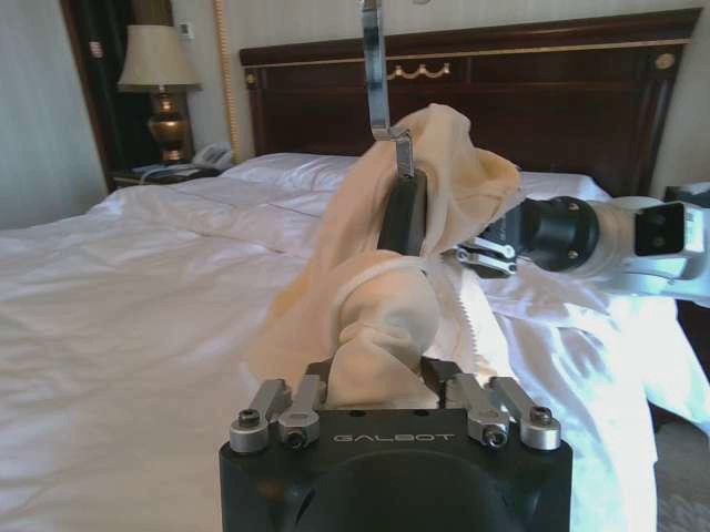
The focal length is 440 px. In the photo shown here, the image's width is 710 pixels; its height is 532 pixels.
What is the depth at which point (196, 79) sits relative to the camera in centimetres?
246.6

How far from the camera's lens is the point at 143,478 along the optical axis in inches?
19.60

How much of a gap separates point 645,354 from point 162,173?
91.55 inches

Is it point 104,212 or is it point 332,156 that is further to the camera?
point 332,156

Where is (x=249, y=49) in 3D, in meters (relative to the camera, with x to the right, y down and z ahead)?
(-0.561, -1.153, 2.244)

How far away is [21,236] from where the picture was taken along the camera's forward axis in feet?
4.453

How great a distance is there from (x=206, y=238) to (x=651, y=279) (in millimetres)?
1110

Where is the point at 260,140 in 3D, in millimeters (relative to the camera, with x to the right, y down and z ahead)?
(-541, -734, 2424)

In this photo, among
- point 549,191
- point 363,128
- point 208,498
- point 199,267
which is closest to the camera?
point 208,498

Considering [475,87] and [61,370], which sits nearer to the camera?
[61,370]

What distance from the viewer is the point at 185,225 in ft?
4.550

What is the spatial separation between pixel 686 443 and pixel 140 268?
166.0 cm

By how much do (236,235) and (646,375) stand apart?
1.010 m

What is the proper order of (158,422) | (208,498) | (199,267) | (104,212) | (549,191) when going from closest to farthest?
(208,498) → (158,422) → (199,267) → (549,191) → (104,212)

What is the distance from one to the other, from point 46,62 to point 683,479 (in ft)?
13.667

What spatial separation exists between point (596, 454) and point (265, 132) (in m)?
2.261

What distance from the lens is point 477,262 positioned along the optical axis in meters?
0.340

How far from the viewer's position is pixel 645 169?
5.028ft

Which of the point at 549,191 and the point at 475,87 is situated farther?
the point at 475,87

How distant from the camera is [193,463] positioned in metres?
0.518

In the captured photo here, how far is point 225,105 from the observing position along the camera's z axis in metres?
2.557

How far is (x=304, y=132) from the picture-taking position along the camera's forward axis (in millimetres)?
2266

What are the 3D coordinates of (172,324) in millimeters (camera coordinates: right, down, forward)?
(-346, 97, 815)
